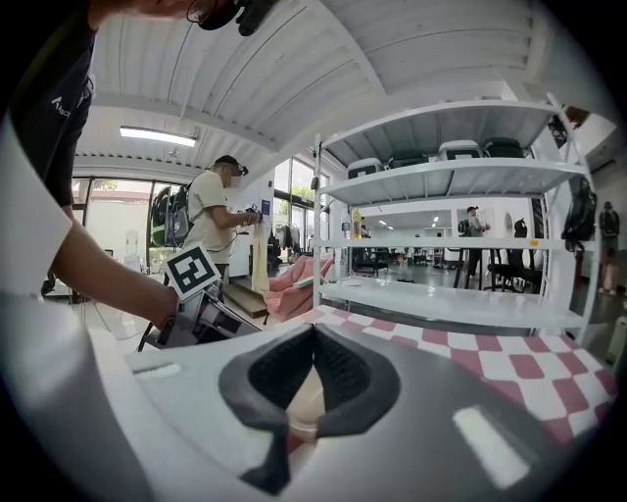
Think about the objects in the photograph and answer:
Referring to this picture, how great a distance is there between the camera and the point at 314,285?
4.043ft

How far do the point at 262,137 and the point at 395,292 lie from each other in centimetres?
311.4

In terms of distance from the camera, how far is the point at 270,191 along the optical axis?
4.669 meters

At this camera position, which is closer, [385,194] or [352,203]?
[385,194]

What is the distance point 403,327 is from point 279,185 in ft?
18.799

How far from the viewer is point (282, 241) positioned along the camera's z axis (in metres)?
5.008

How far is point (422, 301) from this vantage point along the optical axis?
0.828m

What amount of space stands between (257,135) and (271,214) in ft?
9.185

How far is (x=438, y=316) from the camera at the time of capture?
25.53 inches

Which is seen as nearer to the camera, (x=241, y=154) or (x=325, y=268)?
(x=325, y=268)

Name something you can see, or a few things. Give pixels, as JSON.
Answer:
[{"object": "container", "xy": [306, 396]}]

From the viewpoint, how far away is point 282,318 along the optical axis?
1.516 metres

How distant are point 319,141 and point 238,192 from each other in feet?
11.817

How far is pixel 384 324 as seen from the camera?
0.377m

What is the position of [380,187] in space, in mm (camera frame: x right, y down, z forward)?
(520, -495, 1063)

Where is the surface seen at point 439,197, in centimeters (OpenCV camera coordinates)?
(116.5, -49.5, 110.1)

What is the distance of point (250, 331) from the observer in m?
0.208

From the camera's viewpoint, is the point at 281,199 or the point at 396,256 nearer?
the point at 281,199
